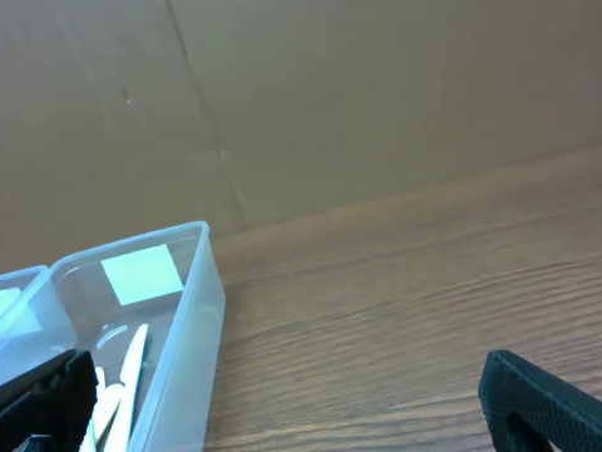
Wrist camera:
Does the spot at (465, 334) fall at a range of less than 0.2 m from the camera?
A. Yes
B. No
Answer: B. No
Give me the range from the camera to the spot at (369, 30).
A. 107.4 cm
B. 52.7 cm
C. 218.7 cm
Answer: B. 52.7 cm
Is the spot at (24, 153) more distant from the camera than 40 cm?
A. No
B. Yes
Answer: B. Yes
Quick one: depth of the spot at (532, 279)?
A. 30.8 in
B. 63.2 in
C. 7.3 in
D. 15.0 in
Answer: D. 15.0 in
